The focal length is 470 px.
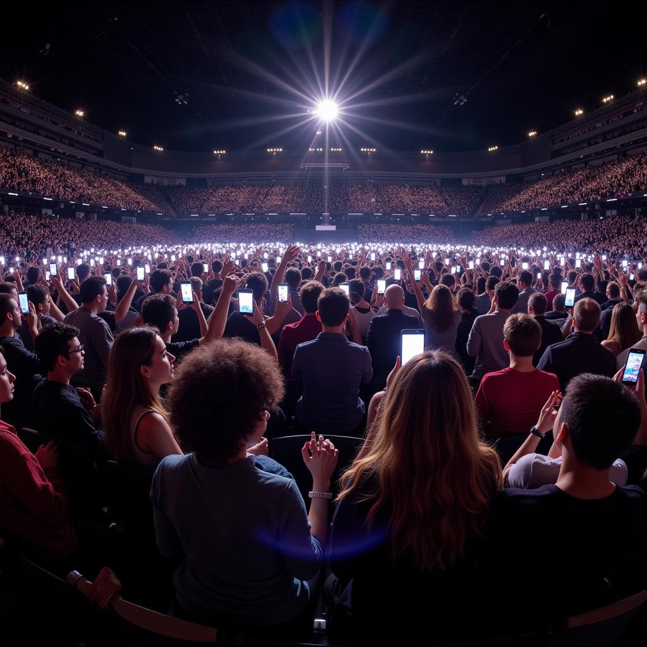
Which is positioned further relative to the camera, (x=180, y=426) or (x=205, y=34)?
(x=205, y=34)

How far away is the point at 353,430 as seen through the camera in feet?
13.5

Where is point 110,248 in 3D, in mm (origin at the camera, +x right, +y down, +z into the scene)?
(-16386, -5770, 35875)

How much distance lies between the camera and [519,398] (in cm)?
345

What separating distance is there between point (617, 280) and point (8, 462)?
10435 mm

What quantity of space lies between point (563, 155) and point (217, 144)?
39.7m

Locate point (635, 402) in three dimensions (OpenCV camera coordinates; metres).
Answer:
(1.25, 0.32, 1.87)

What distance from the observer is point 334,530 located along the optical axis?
1.78 metres

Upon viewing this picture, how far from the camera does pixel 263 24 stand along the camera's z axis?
26.2 m

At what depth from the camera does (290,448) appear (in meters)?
3.02

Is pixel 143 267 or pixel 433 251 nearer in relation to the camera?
pixel 143 267

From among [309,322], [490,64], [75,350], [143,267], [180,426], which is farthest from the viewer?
[490,64]

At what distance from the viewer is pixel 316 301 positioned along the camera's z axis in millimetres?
5113

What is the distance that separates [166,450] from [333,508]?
1.07 meters

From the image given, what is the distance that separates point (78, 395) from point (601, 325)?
6.73 meters

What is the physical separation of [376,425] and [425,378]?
92 centimetres

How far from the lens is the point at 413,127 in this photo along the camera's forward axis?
51.8 m

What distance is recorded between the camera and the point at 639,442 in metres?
2.90

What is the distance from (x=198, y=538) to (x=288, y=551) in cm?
34

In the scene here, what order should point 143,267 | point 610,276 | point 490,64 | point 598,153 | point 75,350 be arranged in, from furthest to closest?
point 598,153 > point 490,64 > point 143,267 > point 610,276 > point 75,350

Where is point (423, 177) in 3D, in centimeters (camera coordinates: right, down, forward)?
(1274, -1861, 5922)

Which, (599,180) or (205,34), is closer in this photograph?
(205,34)

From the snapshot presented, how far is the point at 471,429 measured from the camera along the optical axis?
1.80m
